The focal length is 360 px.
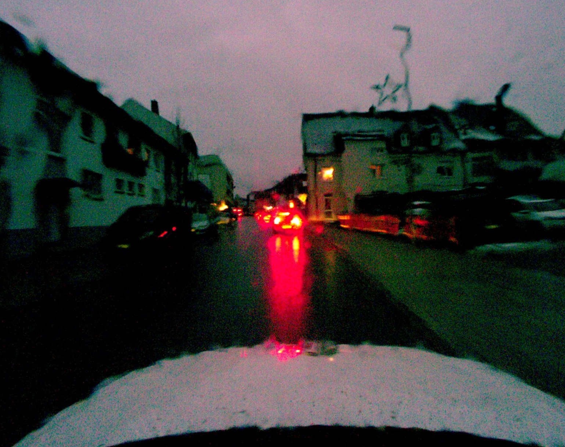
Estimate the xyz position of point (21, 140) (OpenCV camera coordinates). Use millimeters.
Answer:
(-9218, -2954, 13339)

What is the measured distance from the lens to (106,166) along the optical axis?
19.9 m

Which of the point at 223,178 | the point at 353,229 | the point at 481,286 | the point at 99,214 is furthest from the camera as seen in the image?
the point at 223,178

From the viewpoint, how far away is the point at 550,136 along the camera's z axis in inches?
1371

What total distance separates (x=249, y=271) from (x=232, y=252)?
417 centimetres

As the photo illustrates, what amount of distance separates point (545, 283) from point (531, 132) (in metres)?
38.6

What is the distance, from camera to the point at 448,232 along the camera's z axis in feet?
38.9

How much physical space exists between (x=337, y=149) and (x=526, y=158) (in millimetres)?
19118

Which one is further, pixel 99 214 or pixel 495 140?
pixel 495 140

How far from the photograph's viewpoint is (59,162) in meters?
15.8

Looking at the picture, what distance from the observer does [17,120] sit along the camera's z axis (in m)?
13.1

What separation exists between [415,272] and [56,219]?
48.6 ft

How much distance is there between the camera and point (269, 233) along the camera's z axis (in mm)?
23440

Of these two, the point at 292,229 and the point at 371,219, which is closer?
the point at 371,219

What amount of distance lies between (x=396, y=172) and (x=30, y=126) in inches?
1153

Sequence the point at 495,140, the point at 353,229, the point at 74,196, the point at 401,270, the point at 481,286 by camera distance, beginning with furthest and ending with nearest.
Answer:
the point at 495,140, the point at 353,229, the point at 74,196, the point at 401,270, the point at 481,286

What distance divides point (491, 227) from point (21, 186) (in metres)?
16.7

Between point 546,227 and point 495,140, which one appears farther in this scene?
point 495,140

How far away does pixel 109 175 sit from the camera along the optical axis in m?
20.2

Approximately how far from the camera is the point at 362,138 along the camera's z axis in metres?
34.1

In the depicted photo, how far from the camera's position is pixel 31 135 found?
469 inches

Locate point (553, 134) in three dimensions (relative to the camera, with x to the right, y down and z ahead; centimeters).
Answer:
(2810, -903, 3457)

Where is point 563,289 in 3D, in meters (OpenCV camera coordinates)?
(4.58, 1.05, 5.53)
